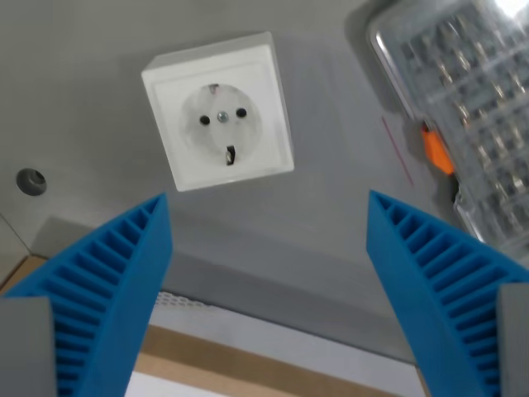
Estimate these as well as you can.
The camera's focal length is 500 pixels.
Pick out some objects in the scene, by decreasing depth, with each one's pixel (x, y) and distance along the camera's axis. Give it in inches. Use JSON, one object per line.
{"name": "clear plastic organizer case", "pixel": [461, 68], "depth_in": 10.2}
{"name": "white power socket", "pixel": [219, 110], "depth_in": 9.9}

